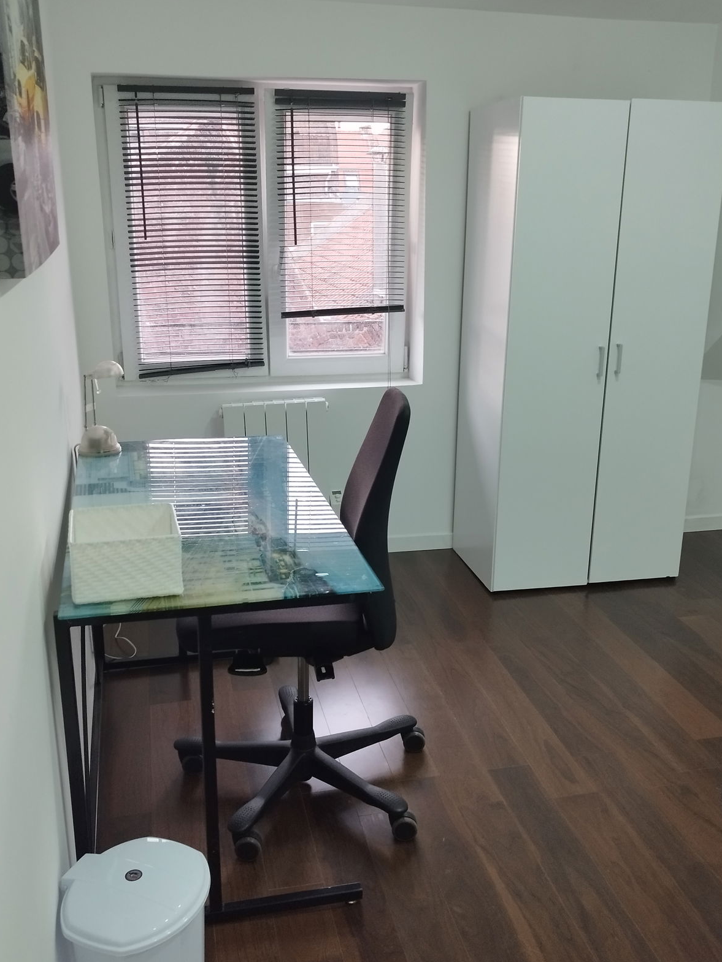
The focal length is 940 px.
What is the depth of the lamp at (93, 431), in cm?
271.8
